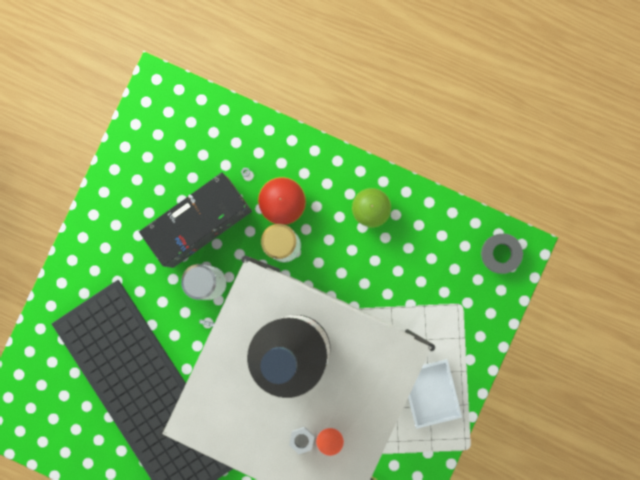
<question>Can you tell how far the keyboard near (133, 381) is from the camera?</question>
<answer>1.70 m</answer>
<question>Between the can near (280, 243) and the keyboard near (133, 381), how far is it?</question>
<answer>0.35 m</answer>
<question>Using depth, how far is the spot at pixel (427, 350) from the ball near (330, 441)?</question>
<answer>0.15 m</answer>
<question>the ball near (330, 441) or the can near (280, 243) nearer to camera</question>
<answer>the ball</answer>
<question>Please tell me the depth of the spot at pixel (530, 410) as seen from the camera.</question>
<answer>2.43 m</answer>
